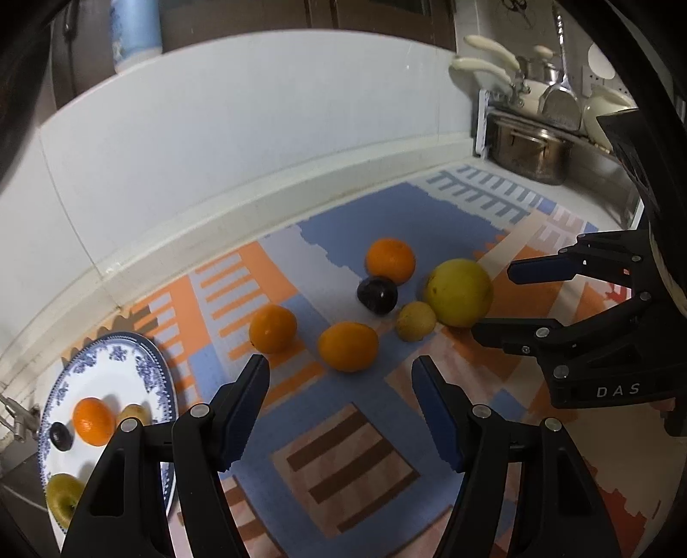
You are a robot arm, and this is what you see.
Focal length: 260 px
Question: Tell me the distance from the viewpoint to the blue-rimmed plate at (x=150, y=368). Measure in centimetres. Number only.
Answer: 16.1

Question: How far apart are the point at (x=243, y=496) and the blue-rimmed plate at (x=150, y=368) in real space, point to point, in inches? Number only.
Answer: 4.8

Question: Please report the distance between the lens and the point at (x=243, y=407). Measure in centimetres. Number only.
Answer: 8.2

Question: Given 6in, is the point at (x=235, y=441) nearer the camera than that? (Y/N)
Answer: Y

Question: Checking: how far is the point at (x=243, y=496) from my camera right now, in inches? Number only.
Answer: 4.3

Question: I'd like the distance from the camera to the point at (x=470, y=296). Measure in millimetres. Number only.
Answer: 154

